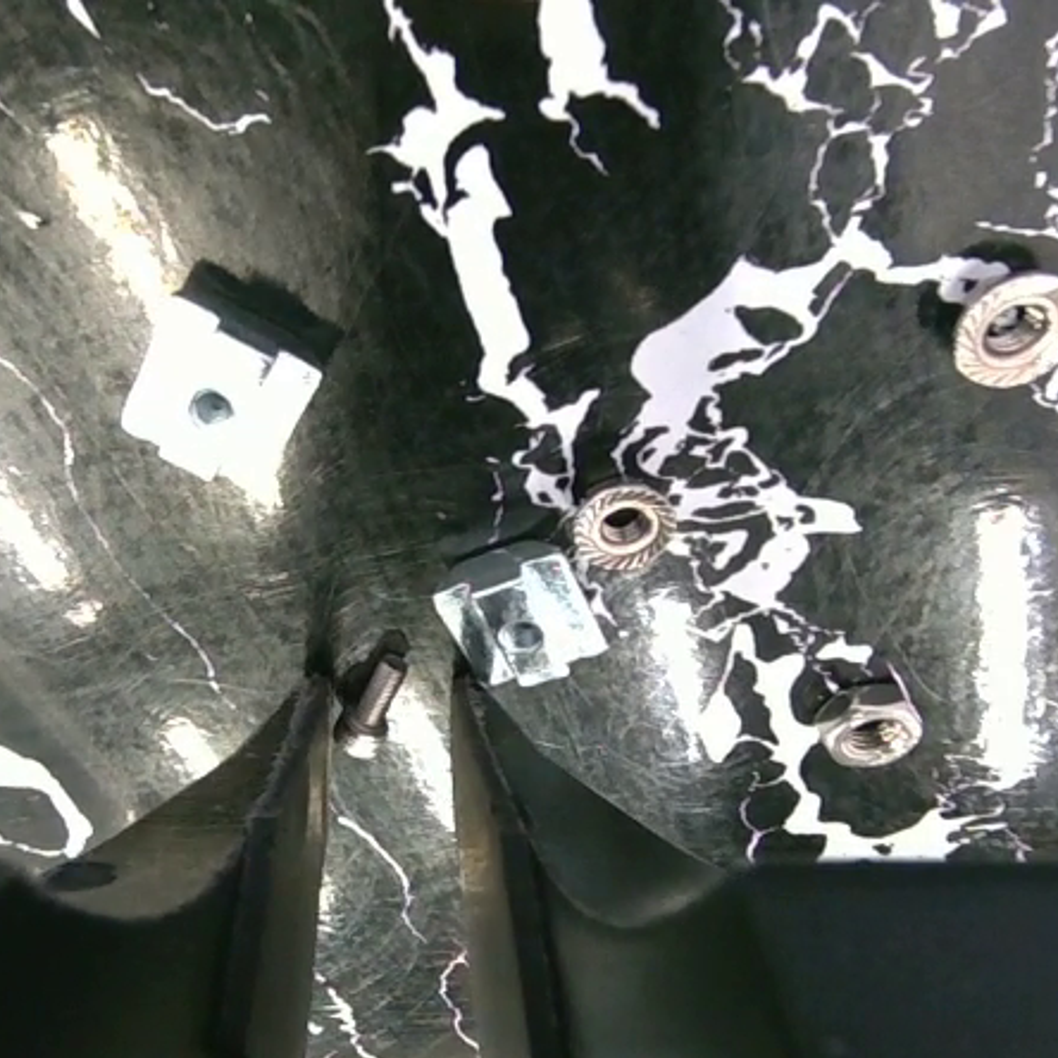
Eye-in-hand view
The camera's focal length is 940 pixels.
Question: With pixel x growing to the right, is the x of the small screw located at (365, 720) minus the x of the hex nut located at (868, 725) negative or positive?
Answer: Negative.

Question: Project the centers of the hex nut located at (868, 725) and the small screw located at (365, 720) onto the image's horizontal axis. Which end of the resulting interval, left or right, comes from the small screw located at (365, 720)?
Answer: Left.

